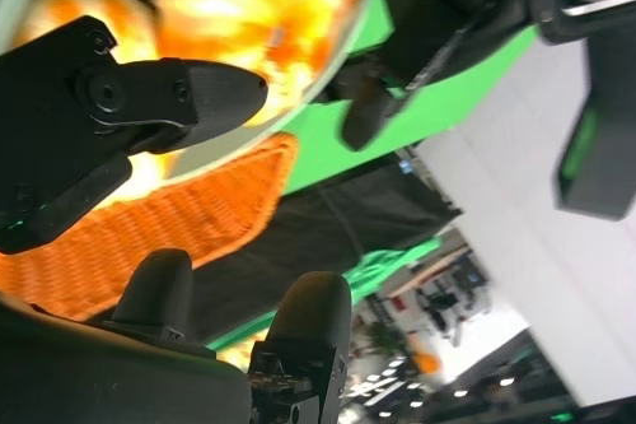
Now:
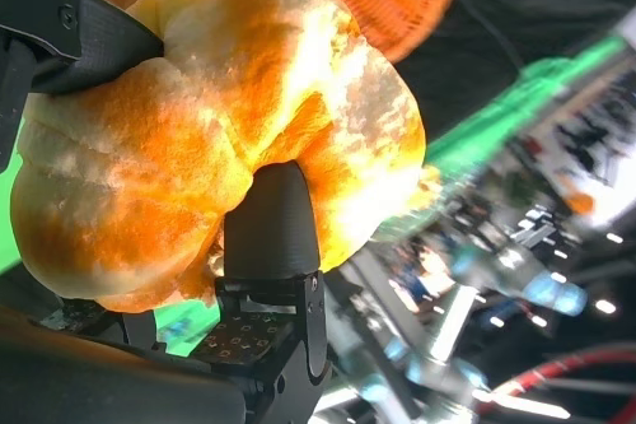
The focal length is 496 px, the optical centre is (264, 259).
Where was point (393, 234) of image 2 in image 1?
hidden
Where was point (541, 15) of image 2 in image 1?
[380, 214]
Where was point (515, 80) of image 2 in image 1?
[357, 264]
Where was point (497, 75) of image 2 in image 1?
[343, 256]
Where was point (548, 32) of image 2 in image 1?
[385, 228]
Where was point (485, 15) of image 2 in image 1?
[337, 205]
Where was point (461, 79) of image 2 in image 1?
[312, 254]
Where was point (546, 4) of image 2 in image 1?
[384, 206]
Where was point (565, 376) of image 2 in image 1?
out of view
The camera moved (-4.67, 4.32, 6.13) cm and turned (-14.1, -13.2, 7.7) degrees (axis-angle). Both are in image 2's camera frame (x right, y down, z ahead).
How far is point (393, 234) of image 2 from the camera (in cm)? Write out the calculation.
Same point in image 1: hidden, so can't triangulate
Depth by eye ≈ 108.4 cm
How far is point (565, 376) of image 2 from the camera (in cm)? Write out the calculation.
Same point in image 1: out of view, so can't triangulate
Depth by eye ≈ 459.9 cm
